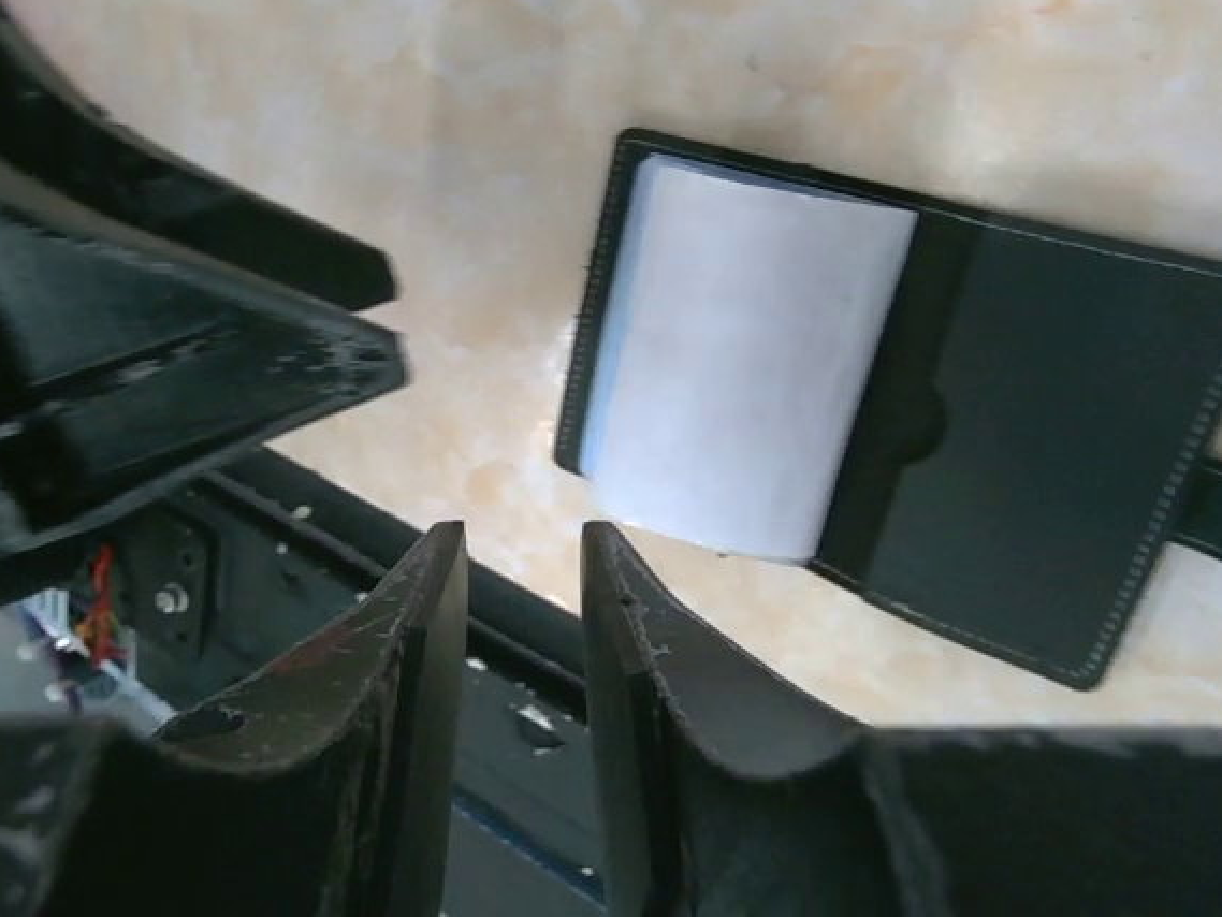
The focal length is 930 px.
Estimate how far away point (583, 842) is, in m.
0.325
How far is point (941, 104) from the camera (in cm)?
21.8
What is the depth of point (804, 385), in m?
0.236
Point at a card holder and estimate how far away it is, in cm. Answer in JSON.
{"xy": [1025, 475], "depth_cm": 21.6}
